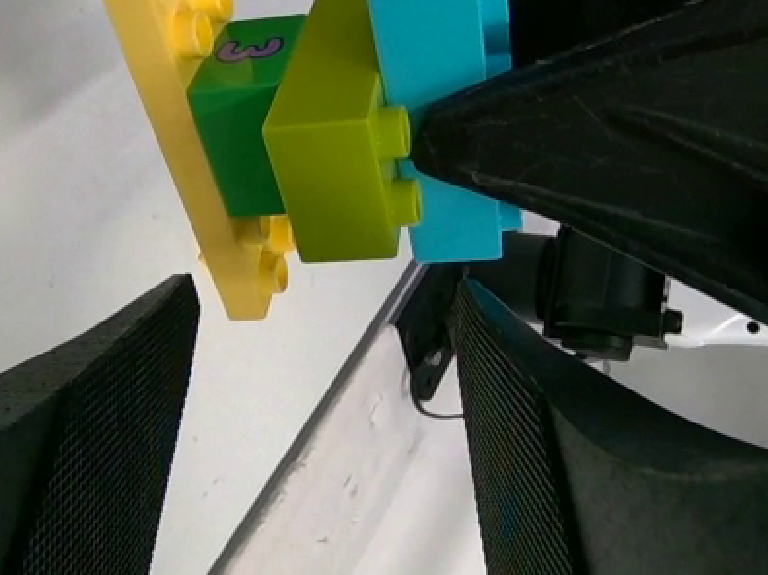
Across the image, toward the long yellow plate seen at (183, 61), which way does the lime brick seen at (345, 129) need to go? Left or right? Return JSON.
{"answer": "left"}

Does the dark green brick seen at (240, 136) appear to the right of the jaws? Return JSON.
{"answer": false}

